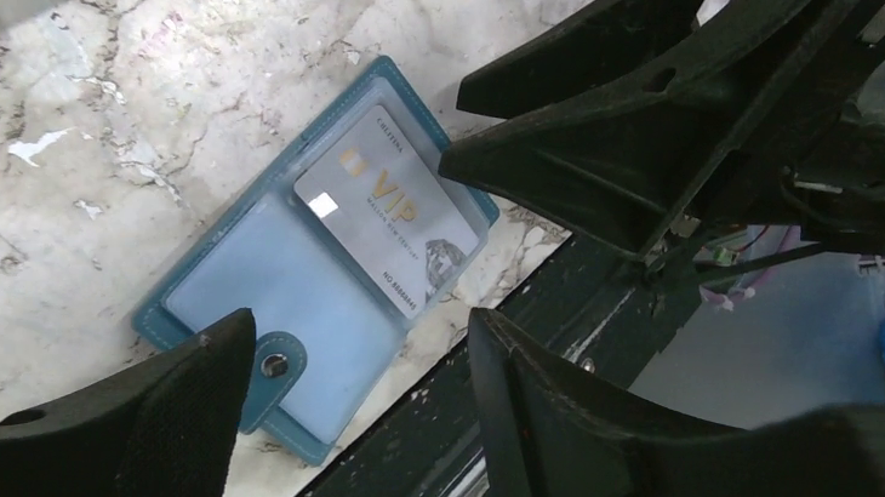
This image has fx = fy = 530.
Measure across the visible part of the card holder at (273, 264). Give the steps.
Real size ≈ 9.8 cm
Opposite edges: (252, 185), (407, 331)
Apparent size = √((407 − 252)² + (331 − 185)²) = 213 px
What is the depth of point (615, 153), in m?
0.175
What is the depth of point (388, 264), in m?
0.239
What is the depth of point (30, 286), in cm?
17.7
